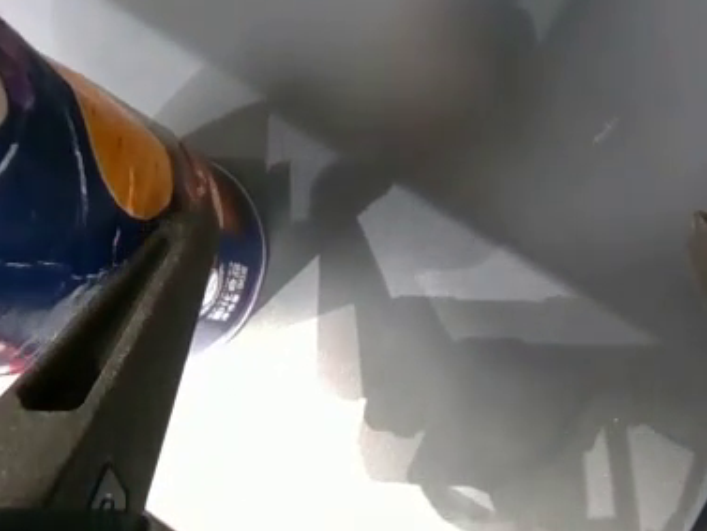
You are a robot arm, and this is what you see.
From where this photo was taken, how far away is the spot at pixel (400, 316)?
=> About 0.202 metres.
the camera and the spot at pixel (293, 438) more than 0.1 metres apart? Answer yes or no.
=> Yes.
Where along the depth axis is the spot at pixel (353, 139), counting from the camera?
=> About 0.216 metres.
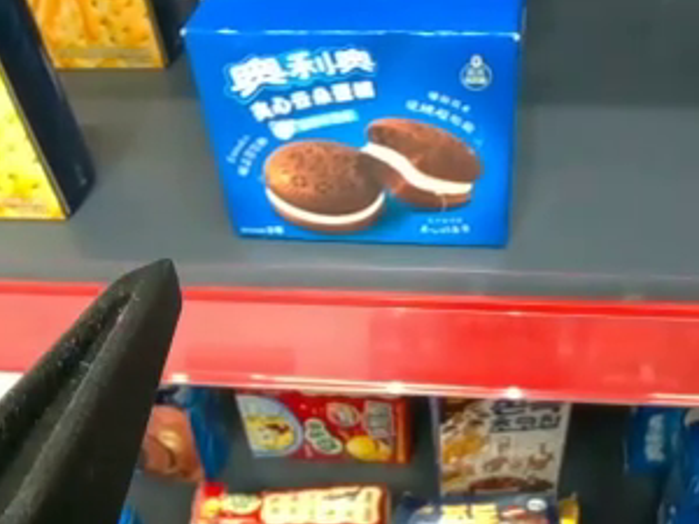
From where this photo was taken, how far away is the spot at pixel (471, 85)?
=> About 0.229 metres.
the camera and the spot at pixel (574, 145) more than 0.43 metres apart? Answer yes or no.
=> No.
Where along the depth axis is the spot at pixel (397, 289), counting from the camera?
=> About 0.257 metres.
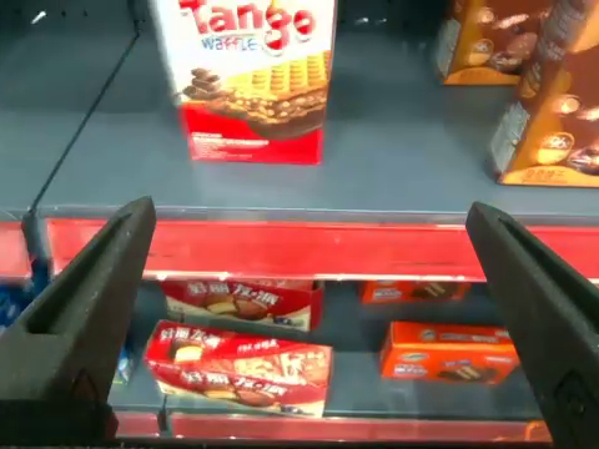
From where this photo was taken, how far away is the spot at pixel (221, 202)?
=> About 0.299 metres.
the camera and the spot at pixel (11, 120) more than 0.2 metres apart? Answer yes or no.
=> Yes.
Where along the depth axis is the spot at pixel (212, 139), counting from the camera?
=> About 0.316 metres.
